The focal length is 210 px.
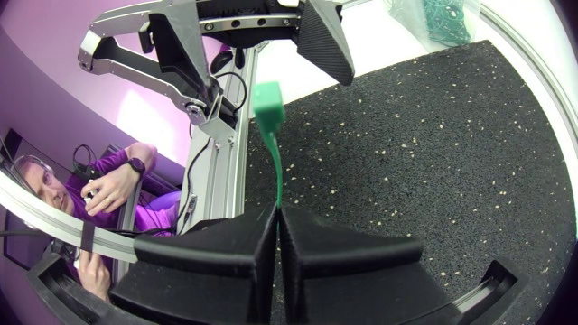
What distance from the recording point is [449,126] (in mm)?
220

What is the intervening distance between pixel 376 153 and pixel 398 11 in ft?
1.163

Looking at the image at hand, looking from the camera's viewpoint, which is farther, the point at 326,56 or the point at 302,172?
the point at 302,172

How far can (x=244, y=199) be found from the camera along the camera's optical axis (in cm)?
35.3

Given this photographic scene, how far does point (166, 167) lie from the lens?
1.420 meters

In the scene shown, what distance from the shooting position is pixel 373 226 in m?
0.227

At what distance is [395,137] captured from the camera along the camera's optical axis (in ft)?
0.862

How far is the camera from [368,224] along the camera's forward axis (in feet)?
0.760

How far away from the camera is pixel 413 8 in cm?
24.9

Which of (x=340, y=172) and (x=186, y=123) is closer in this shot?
(x=340, y=172)

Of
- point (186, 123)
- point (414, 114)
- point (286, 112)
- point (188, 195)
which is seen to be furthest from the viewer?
point (186, 123)

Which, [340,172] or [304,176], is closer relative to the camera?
[340,172]

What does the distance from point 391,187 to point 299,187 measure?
137 millimetres

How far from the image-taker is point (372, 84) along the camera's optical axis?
0.324 metres

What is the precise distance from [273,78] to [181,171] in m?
1.295

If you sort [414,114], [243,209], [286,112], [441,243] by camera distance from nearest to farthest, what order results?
[441,243]
[414,114]
[243,209]
[286,112]

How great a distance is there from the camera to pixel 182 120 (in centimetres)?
150.1

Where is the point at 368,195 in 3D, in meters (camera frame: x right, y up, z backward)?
(0.115, -0.057, -0.250)

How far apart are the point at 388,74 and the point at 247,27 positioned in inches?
11.35

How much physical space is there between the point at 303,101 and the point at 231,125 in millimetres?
154

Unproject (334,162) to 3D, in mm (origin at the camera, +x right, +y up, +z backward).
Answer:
(80, -15, -298)

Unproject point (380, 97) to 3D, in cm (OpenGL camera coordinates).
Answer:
(16.6, 9.2, -30.4)

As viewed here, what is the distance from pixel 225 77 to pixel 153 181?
1244 mm
